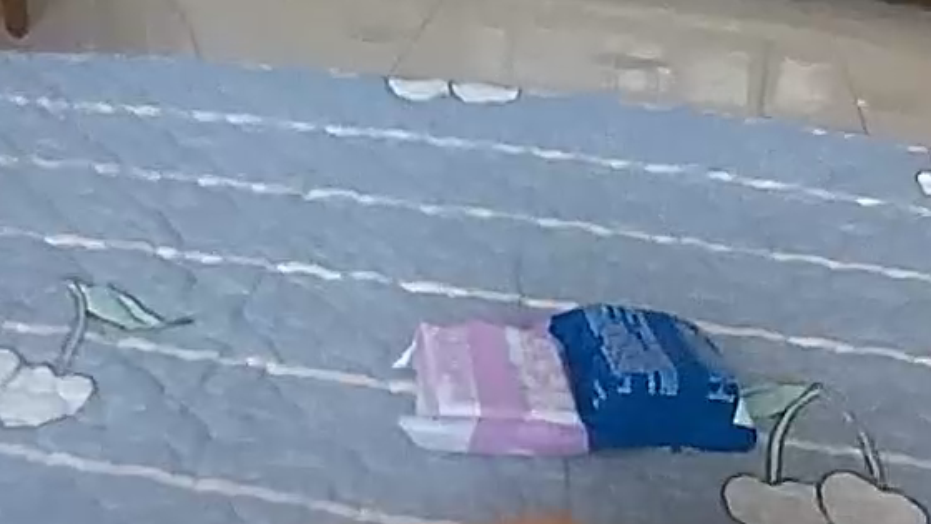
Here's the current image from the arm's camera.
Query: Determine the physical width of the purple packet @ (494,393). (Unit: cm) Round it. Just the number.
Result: 5
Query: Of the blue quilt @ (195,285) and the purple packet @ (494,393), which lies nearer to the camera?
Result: purple packet
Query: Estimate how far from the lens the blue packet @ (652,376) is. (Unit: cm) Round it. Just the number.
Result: 37
